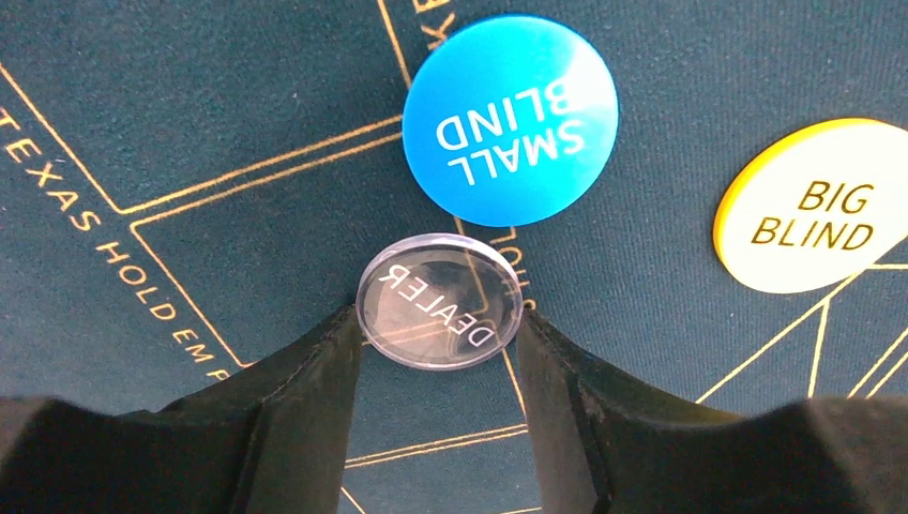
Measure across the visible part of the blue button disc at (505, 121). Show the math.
True size ≈ 4.9 cm
Opposite edges: (403, 121), (617, 121)
Apparent size = 617 − 403 = 214 px
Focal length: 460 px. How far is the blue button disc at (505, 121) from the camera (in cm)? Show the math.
Depth = focal length × true size / apparent size = 460 × 4.9 / 214 = 10.5 cm
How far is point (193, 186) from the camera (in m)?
0.122
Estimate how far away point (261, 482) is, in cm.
6.8
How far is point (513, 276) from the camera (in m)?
0.137
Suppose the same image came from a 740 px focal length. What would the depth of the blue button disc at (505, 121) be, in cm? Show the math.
Depth = focal length × true size / apparent size = 740 × 4.9 / 214 = 16.9 cm
